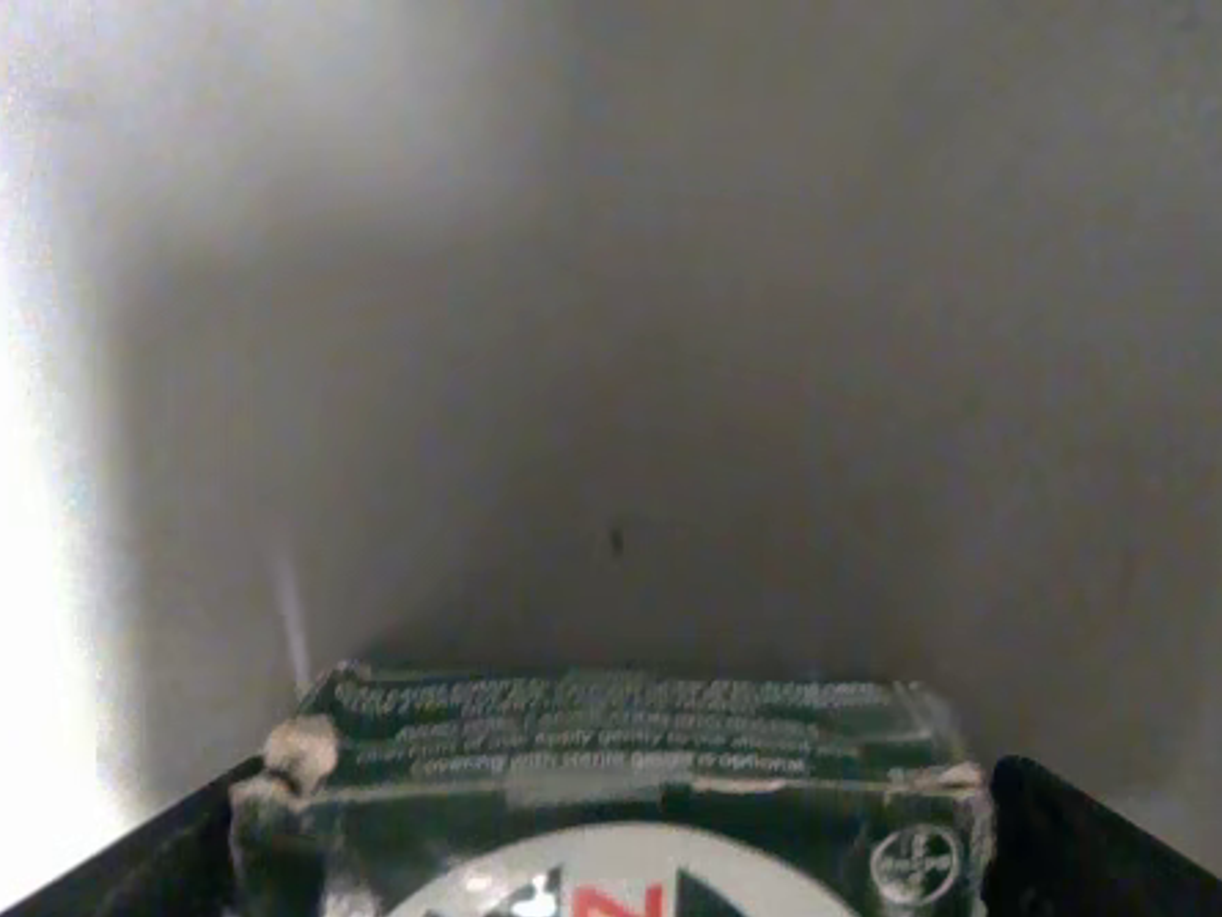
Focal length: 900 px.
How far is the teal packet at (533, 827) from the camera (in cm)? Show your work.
Real size ≈ 6.6 cm
Edge pixels: (232, 827), (987, 827)
Size in pixels = 987 - 232 = 755 px
Depth = focal length · real size / size in pixels = 900 · 6.6 / 755 = 7.9 cm
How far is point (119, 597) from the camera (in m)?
0.100
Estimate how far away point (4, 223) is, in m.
0.093
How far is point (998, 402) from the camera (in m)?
0.098
